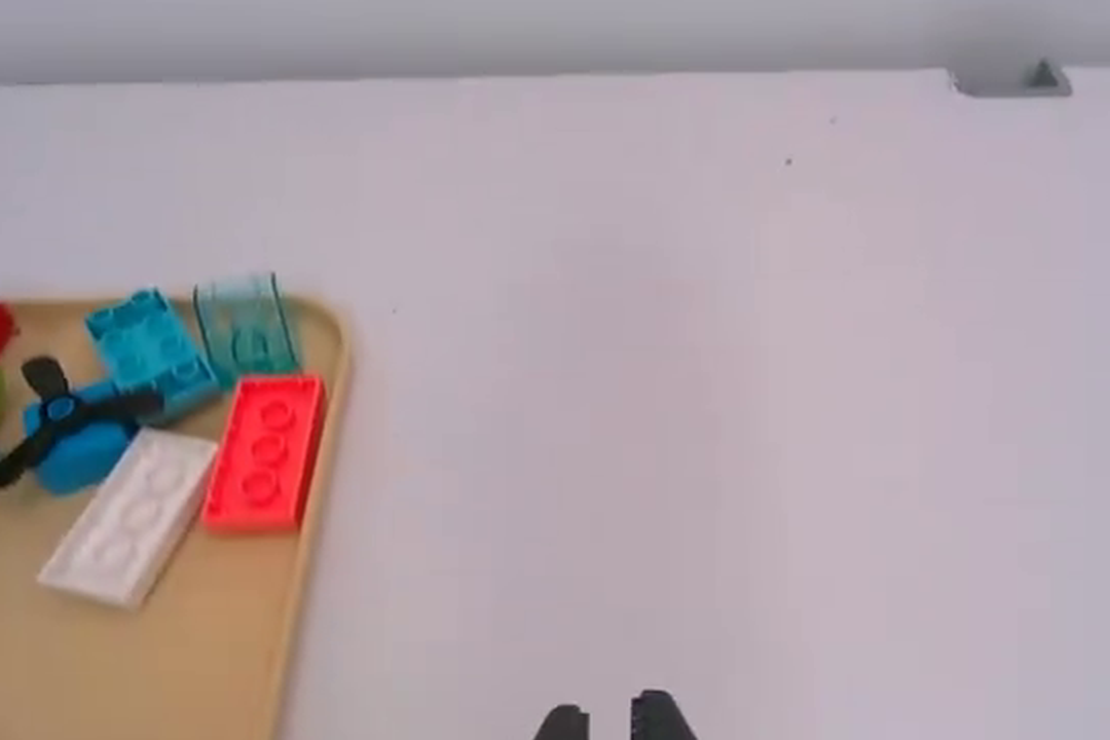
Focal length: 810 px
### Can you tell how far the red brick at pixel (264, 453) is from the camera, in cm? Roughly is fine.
~29 centimetres.

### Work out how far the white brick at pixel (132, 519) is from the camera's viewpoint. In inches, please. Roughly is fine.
~11 inches.

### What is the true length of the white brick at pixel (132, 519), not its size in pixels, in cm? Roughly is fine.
~6 centimetres.

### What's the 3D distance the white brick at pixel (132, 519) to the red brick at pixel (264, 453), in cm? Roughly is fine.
~5 centimetres.

